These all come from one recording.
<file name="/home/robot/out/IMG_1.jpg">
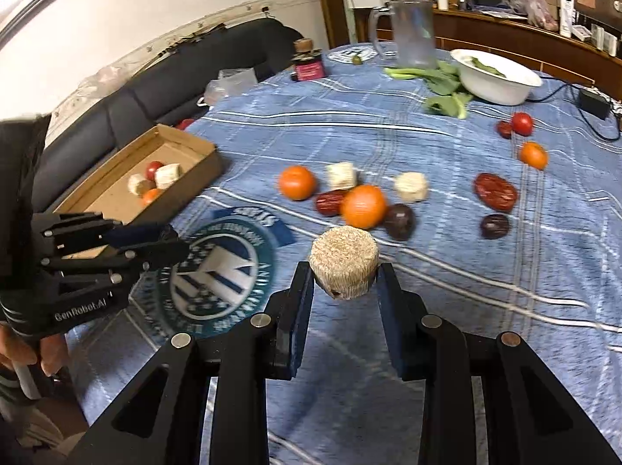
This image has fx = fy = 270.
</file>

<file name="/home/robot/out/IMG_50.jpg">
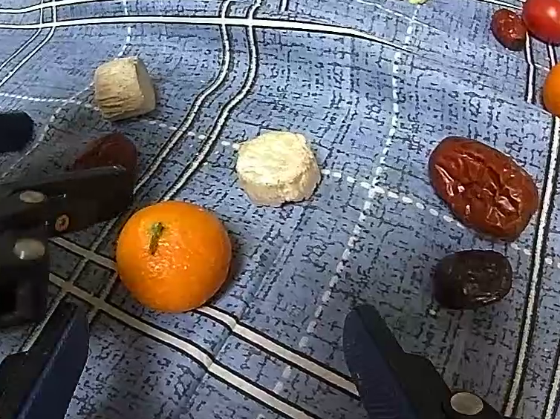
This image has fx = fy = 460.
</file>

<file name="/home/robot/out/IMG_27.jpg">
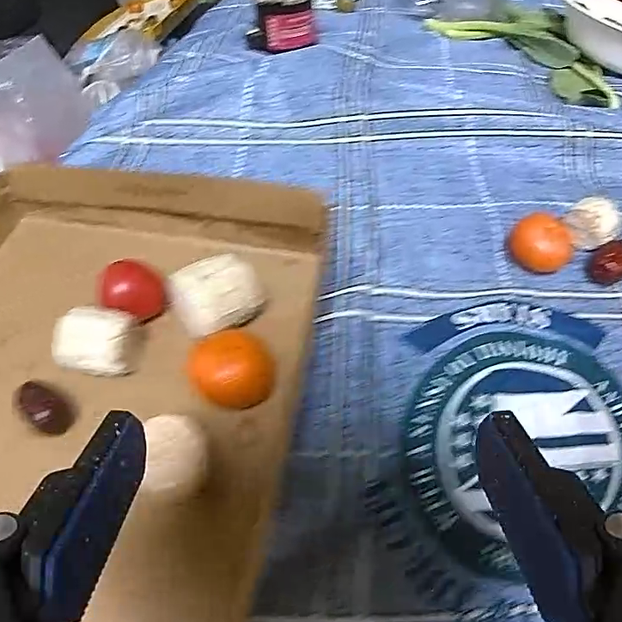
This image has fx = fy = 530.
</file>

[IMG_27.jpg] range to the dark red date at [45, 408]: 188 mm
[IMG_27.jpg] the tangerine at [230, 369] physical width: 35 mm
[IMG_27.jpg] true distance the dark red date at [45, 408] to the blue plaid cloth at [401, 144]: 271 mm
